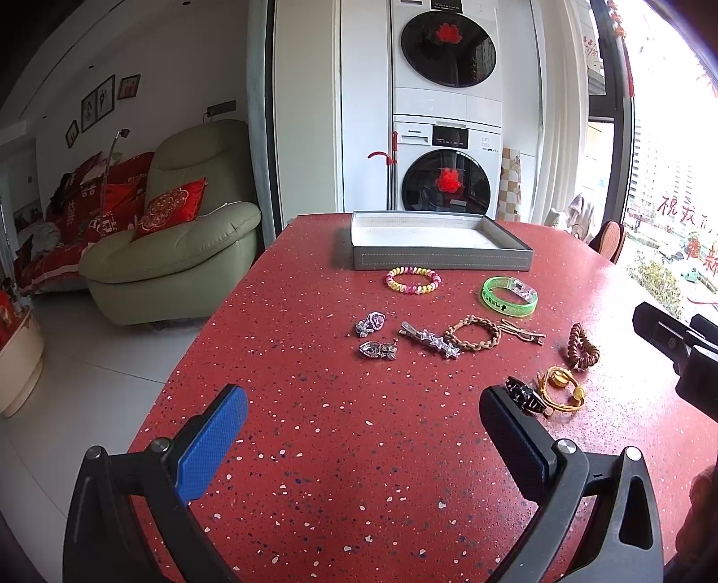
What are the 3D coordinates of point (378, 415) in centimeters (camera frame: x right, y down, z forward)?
(1.3, 8.0, 19.4)

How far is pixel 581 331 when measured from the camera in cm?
24.1

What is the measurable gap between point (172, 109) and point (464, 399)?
8.701 ft

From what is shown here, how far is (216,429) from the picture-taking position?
0.08m

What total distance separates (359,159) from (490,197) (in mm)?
753

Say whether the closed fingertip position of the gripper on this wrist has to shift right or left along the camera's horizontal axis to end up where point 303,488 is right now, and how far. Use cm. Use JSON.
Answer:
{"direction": "left", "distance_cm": 3.7}

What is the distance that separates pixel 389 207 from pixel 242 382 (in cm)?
116.7

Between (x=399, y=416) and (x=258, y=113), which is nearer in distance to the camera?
(x=399, y=416)

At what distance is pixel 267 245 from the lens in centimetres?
129.6

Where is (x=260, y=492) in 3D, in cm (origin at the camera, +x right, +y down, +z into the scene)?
(-6.5, 11.9, 14.0)

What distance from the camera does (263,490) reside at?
14.1 cm

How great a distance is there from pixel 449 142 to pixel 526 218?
0.75m

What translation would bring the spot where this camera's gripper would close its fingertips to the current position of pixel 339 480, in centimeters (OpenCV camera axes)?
(-1.4, 7.6, 2.0)

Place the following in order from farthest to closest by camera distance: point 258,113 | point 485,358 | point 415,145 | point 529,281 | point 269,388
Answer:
point 415,145 → point 258,113 → point 529,281 → point 485,358 → point 269,388

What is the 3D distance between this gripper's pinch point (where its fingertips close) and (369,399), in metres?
0.09

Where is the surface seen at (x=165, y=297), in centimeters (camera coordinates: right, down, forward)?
(-84.8, -4.0, 97.5)

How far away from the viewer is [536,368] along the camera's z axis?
222mm

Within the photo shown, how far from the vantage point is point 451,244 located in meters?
0.47

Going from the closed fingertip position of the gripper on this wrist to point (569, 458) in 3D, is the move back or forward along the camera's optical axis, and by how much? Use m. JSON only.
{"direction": "back", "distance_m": 0.076}

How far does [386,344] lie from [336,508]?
0.15m

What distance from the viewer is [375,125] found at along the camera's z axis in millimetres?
1207

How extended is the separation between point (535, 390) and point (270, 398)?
22.7 centimetres

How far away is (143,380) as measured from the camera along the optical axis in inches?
34.88

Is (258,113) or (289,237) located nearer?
(289,237)

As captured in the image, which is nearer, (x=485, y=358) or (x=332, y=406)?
(x=332, y=406)

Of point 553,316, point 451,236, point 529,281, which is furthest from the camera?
point 451,236

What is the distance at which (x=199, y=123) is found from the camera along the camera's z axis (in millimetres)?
1526
